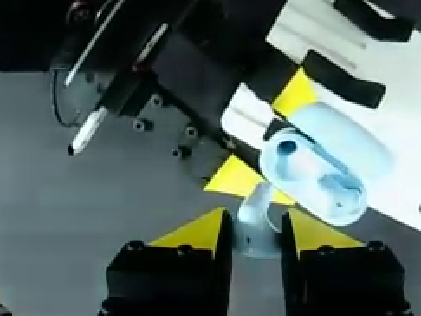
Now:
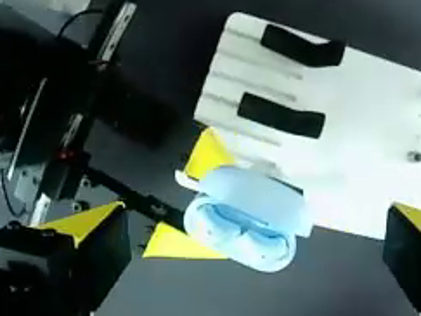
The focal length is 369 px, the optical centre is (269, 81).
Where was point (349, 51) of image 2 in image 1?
[415, 32]
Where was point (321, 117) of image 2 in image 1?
[381, 89]
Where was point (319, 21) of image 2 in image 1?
out of view
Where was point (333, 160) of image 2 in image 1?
[379, 137]
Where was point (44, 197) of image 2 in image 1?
[102, 110]
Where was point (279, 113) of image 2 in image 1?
[340, 77]
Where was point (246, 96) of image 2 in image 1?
[311, 53]
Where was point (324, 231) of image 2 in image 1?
hidden
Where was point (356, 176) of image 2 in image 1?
[397, 157]
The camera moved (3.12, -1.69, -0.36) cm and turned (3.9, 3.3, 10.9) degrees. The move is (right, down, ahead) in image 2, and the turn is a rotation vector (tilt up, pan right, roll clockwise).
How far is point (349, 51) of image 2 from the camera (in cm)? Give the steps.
Same point in image 1: (415, 32)
Lens distortion: too large to triangulate
Depth by eye ≈ 32.8 cm
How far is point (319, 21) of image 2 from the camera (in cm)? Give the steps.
Same point in image 1: out of view, so can't triangulate
Depth by eye ≈ 34.0 cm
